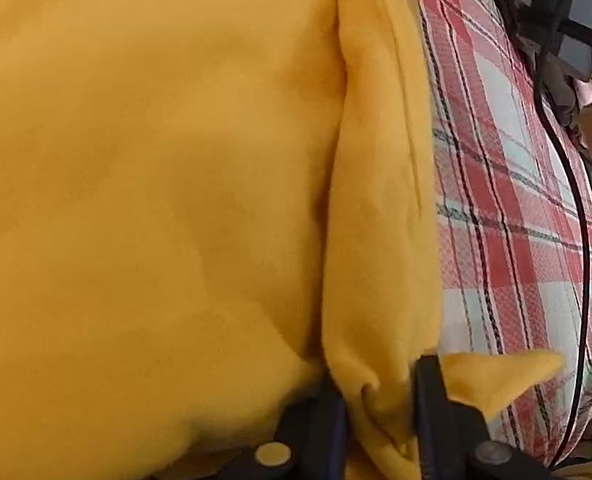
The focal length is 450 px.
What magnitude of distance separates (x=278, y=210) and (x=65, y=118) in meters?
0.062

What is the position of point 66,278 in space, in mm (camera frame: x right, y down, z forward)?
(-49, 7, 85)

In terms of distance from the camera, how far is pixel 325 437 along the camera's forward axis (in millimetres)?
85

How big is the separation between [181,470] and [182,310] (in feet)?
0.121

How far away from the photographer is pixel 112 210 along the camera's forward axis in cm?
9.5

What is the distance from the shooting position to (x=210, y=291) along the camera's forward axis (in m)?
0.105

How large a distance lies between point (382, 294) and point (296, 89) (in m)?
0.071

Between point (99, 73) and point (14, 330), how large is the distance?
6.3 centimetres

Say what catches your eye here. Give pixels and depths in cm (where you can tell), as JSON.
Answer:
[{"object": "plaid bed sheet", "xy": [494, 180]}, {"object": "yellow garment", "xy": [75, 130], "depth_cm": 9.2}, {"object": "black cable", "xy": [586, 274]}]

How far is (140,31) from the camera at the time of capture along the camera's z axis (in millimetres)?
107

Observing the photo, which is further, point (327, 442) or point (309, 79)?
point (309, 79)

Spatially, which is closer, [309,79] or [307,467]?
[307,467]

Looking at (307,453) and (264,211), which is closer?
(307,453)

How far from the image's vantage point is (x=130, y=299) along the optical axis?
9.2cm

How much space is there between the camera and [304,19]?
14.7cm

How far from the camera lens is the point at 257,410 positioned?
101 millimetres

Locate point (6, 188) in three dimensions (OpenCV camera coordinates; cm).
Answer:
(-6.3, -1.2, 8.0)

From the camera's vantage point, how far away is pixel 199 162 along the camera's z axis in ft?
0.363
